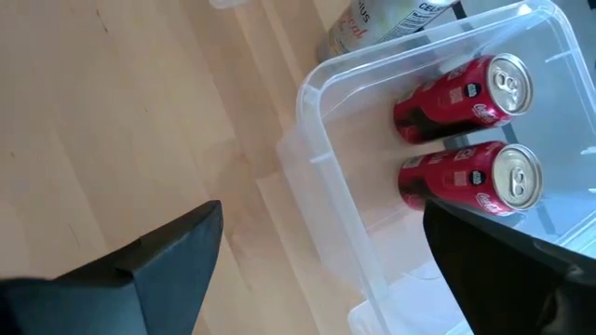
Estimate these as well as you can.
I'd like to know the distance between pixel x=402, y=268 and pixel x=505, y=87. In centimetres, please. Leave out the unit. 21.1
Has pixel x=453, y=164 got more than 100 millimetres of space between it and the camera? Yes
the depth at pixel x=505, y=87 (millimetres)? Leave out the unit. 251
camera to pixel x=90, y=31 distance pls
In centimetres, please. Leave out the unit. 26.9
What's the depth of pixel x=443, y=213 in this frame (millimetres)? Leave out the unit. 96
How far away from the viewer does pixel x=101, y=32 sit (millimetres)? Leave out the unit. 272
